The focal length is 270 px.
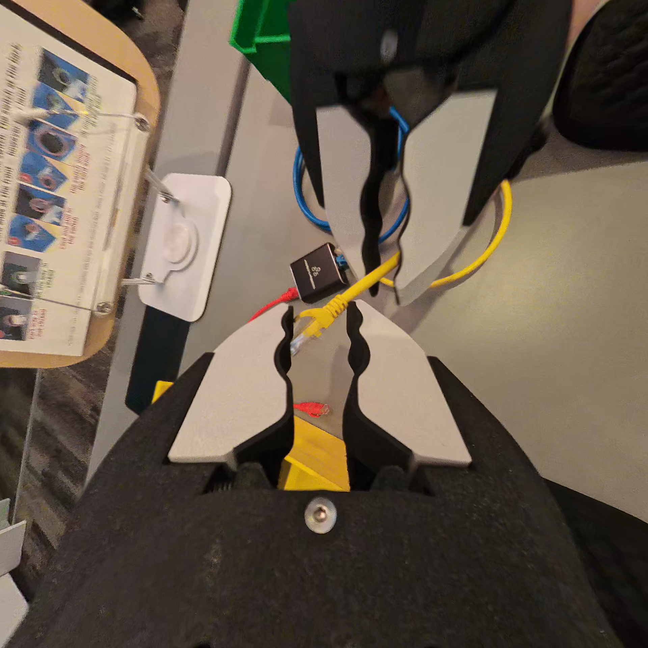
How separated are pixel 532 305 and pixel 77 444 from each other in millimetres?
2687

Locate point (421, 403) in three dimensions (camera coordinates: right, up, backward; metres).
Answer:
(0.027, -0.022, -0.076)

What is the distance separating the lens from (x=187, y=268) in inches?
17.04

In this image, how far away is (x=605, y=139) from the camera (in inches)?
8.80

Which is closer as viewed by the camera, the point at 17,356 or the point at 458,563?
the point at 458,563

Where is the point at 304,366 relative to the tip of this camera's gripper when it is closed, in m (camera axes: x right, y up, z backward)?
(-0.023, -0.062, -0.200)

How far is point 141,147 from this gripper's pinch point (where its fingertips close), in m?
0.28

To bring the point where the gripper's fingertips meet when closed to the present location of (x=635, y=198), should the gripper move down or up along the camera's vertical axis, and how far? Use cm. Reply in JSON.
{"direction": "up", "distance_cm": 9.4}

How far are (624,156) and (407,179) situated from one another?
0.850 ft

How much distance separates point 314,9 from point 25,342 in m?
0.36

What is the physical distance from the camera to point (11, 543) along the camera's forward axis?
215.4 centimetres

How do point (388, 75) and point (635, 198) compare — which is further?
point (635, 198)

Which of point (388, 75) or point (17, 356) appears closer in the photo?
point (388, 75)

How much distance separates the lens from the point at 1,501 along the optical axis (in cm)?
229.8

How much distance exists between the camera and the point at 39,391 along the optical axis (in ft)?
7.17

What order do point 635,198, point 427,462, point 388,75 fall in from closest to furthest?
point 427,462, point 388,75, point 635,198

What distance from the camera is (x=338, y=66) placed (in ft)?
0.32

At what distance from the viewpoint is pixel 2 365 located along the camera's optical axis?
0.26 metres

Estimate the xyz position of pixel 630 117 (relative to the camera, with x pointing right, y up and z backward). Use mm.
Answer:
(238, 160, -211)

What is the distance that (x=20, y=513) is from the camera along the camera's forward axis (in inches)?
89.09

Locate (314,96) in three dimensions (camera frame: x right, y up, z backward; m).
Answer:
(-0.004, 0.094, -0.112)

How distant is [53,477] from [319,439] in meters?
2.86

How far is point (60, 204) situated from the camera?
0.26 m

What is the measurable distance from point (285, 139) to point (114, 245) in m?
0.25

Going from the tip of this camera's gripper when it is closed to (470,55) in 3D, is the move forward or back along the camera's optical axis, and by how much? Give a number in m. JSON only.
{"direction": "back", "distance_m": 0.063}

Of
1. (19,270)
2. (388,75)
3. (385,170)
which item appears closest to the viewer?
(388,75)

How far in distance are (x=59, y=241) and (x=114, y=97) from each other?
0.487 feet
